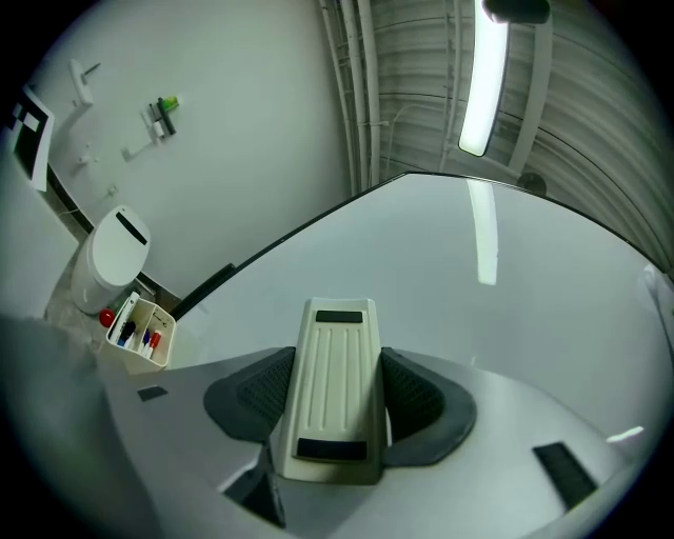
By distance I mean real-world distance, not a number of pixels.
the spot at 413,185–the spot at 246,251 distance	71.4 inches
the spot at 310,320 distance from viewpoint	3.9 inches
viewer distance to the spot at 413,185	13.2 inches
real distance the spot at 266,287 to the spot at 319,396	6.1 inches
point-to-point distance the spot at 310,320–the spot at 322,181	80.2 inches
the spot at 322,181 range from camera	70.7 inches
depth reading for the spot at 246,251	66.2 inches
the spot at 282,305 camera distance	6.5 inches
